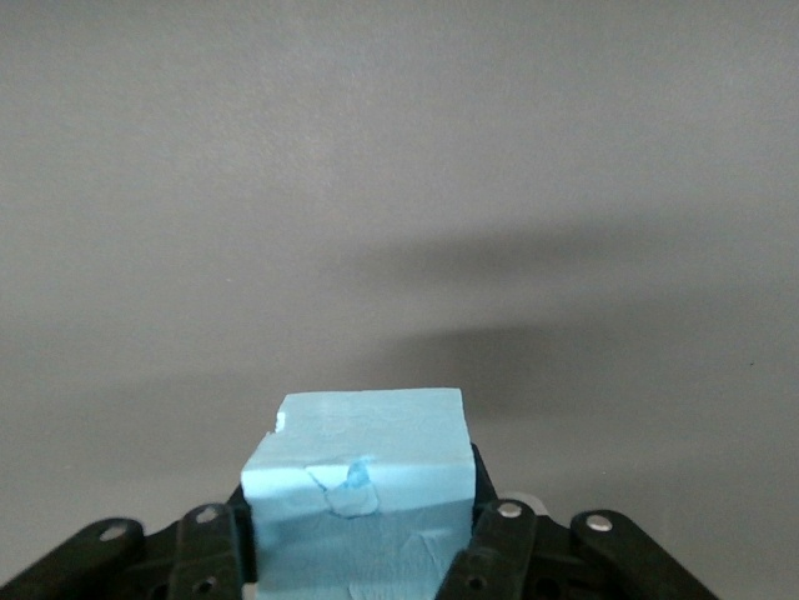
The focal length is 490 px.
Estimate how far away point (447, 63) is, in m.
0.282
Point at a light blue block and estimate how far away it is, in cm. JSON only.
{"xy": [358, 486], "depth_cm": 11.9}
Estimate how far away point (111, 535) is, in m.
0.105
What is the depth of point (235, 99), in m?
0.287
